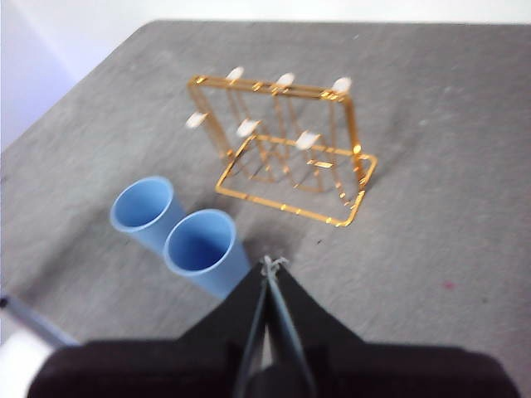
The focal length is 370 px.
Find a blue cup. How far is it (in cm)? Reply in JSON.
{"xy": [203, 249], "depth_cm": 47.5}
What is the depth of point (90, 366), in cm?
5.3
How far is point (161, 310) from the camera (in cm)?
49.4
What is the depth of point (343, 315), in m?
0.43
